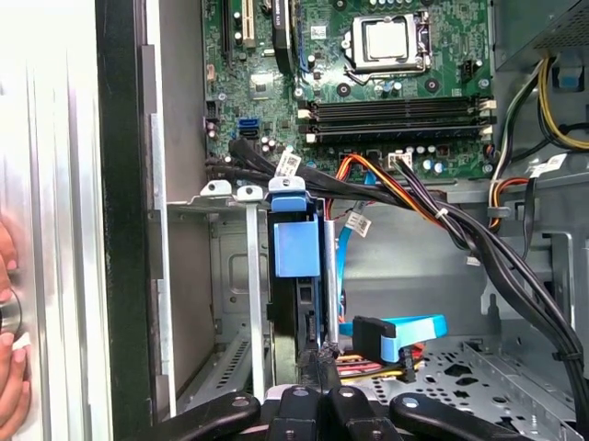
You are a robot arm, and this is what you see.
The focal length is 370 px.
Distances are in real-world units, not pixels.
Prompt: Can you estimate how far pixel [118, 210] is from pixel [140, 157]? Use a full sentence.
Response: Measured in 3D, the distance from pixel [140, 157] to pixel [118, 210] is 1 in.

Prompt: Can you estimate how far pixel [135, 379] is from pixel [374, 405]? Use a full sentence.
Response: Measured in 3D, the distance from pixel [374, 405] to pixel [135, 379] is 4 in.

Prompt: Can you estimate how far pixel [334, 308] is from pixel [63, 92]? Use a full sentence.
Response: Measured in 3D, the distance from pixel [63, 92] to pixel [334, 308] is 13 in.

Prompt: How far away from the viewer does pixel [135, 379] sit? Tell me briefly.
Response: The range from the camera to pixel [135, 379] is 6 in.

